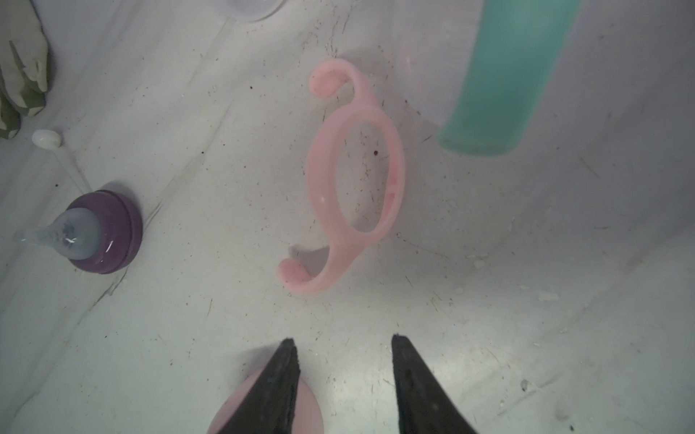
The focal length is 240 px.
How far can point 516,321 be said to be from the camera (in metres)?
0.136

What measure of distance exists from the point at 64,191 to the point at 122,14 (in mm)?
176

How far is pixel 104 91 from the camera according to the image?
0.240 m

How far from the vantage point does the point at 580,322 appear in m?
0.128

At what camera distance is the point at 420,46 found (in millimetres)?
160

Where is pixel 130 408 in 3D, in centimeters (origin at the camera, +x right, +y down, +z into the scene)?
(-18.1, 15.5, 20.6)

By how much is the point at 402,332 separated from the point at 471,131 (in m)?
0.123

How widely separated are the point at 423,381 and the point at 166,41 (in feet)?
1.004

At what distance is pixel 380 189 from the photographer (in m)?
0.162

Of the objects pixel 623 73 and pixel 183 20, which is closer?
pixel 623 73

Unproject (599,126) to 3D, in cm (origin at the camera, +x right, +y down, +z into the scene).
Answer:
(13.9, -4.3, 13.1)

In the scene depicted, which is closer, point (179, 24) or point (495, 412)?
point (495, 412)

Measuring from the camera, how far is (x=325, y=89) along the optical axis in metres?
0.169

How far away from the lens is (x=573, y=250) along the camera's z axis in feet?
0.430

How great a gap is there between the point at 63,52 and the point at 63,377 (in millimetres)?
311

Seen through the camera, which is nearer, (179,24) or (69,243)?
(69,243)

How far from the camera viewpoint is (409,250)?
154 mm
